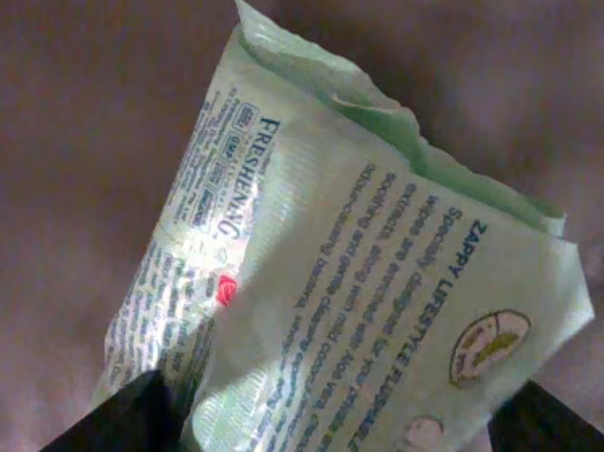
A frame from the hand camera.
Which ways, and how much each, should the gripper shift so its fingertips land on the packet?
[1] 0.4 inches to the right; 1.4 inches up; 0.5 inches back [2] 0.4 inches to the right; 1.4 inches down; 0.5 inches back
1
